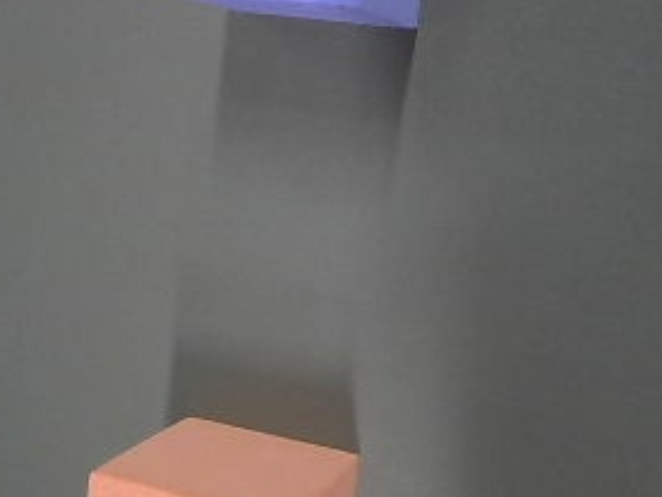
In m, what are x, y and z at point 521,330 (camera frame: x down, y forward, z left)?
(0.024, 0.339, -0.057)

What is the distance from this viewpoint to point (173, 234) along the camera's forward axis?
0.37 meters

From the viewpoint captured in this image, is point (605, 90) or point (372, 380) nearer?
point (605, 90)

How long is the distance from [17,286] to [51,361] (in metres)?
0.03

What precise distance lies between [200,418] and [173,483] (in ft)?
0.18

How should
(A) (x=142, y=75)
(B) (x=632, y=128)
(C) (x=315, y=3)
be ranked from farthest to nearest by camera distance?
1. (A) (x=142, y=75)
2. (B) (x=632, y=128)
3. (C) (x=315, y=3)

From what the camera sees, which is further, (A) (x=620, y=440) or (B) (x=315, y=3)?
(A) (x=620, y=440)

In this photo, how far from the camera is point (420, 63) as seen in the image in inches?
13.38

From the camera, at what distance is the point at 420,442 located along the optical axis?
0.35m

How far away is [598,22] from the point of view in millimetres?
322

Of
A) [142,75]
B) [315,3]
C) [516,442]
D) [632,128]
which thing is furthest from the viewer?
[142,75]

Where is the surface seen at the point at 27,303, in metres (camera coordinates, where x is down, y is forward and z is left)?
(0.019, 0.393, 0.107)

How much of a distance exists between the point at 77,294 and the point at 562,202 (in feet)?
0.55

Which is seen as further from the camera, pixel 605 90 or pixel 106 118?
pixel 106 118

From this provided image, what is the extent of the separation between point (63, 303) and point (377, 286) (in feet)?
0.38

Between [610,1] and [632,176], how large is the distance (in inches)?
2.03

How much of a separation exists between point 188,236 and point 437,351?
91 millimetres

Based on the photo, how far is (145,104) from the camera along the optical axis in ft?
1.22

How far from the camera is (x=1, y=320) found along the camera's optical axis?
15.65 inches

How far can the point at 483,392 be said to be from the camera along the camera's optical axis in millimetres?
345

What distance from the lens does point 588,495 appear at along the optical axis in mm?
338

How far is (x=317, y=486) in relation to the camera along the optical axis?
33.1 cm

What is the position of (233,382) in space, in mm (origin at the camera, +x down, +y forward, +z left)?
(44, 371, 32)
